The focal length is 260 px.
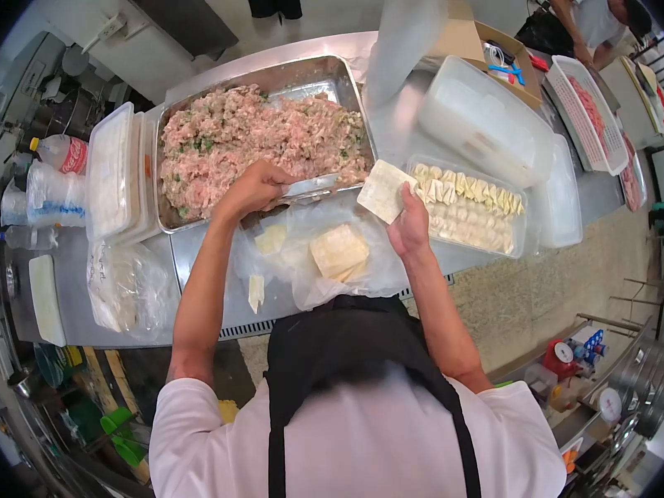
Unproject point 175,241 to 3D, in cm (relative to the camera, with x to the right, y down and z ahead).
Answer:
(-38.3, -1.9, 53.9)

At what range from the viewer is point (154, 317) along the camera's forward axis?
18.30 inches

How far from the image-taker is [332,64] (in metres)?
0.454

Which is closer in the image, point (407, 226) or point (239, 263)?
point (407, 226)

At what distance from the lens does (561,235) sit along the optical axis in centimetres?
48.1

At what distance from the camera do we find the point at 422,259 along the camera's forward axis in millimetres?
369

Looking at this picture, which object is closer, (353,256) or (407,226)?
(407,226)

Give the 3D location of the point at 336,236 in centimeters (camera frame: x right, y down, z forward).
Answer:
(0.8, -2.3, 48.7)

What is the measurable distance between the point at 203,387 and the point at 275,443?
13.1 cm

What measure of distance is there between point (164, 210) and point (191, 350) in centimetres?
34.3

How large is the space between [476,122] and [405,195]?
1.026 ft

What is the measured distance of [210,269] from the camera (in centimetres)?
33.3

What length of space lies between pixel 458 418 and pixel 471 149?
0.502 meters

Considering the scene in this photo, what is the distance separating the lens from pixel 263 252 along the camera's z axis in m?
0.514

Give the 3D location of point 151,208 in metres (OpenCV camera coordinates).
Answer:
(-0.426, -0.095, 0.484)

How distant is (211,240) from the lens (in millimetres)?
330

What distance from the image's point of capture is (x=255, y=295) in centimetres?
52.9

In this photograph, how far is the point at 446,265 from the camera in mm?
550

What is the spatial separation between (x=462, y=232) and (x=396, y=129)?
28.5cm

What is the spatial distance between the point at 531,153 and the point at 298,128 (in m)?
0.553
